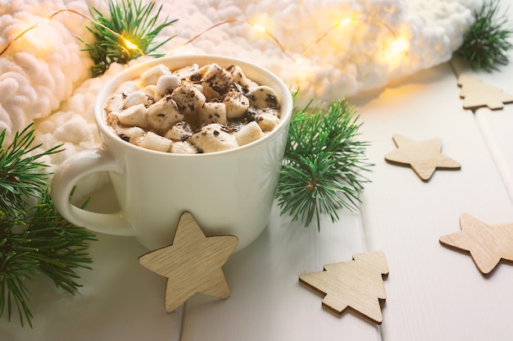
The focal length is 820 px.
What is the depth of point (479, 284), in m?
0.43
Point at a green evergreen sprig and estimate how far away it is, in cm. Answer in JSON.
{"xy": [322, 163], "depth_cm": 47.1}
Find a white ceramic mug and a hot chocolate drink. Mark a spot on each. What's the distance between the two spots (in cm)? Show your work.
White ceramic mug: at (180, 176), depth ≈ 39.3 cm
Hot chocolate drink: at (192, 109), depth ≈ 41.9 cm
Gap in the image plane ≈ 3.4 cm
Depth gap = 41.9 - 39.3 = 2.6 cm
Straight-line distance = sqrt(gap in the image plane^2 + depth gap^2) = sqrt(3.4^2 + 2.6^2) = 4.3 cm
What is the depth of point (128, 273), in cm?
43.7
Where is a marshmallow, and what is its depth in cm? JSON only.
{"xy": [214, 138], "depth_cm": 39.8}
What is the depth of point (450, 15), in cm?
61.3
